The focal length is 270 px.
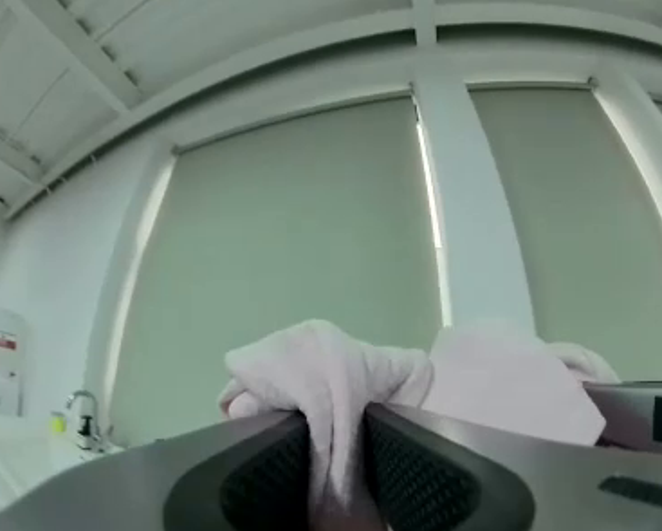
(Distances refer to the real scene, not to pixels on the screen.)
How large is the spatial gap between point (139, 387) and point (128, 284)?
593 mm

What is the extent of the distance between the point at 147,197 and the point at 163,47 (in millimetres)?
989

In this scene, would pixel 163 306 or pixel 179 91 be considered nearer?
pixel 163 306

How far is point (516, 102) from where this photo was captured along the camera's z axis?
1.083 meters

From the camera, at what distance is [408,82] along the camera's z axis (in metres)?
1.258

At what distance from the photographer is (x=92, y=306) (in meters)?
1.195

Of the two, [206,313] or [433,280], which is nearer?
[433,280]

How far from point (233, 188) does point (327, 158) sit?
52.8 centimetres

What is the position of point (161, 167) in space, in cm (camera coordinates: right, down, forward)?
(-115.0, -66.9, 165.1)

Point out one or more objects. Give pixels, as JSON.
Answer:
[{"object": "cloth", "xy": [329, 362]}]

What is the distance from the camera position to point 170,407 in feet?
3.322

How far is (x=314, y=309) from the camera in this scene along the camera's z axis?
3.229 ft

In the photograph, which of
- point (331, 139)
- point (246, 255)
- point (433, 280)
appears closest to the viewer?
point (433, 280)

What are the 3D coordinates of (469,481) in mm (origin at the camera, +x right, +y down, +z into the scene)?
(34, 54, 52)

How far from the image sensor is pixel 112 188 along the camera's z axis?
1599mm

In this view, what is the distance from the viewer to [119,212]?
142.7 centimetres

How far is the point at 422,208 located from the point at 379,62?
83.4 cm

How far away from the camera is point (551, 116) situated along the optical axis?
99.3 centimetres
